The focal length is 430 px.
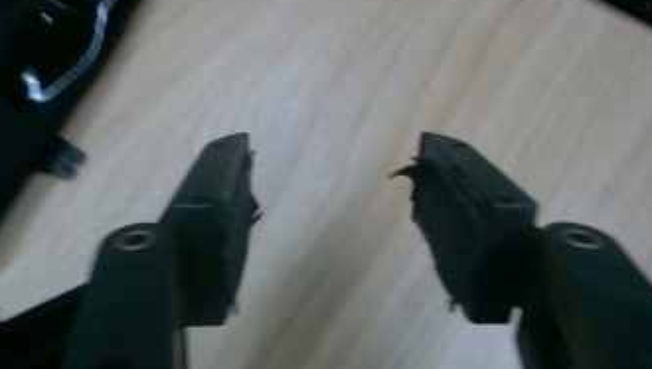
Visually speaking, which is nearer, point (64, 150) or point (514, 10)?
point (64, 150)

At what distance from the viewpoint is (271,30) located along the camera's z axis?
0.18 metres

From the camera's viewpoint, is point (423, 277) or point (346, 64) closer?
point (423, 277)

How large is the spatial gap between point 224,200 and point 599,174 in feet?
0.47

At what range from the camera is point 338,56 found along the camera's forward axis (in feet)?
0.57

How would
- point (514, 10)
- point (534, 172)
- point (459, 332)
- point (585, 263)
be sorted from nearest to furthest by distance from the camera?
point (585, 263) → point (459, 332) → point (534, 172) → point (514, 10)

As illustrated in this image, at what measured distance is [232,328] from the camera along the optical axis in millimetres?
124

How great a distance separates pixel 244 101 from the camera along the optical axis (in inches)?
6.27

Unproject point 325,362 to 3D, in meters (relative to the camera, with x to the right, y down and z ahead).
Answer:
(0.000, 0.051, 0.123)

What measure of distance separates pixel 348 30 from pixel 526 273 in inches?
5.23

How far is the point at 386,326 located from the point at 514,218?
0.07 m

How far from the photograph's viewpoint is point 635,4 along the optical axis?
195mm

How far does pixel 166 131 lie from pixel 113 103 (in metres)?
0.02

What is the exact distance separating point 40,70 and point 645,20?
0.825ft

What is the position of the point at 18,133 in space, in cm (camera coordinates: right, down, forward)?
(-9.7, -1.6, 12.9)

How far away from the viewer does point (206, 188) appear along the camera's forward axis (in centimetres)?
8.0

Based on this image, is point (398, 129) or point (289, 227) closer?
point (289, 227)

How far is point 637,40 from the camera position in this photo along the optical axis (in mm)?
193

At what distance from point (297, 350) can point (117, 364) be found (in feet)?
0.26

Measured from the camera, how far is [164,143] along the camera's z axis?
14.9 centimetres

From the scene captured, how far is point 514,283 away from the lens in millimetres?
80

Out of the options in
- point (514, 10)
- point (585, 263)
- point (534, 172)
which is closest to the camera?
point (585, 263)

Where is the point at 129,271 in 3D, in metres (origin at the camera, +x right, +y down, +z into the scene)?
(-0.030, 0.013, 0.065)
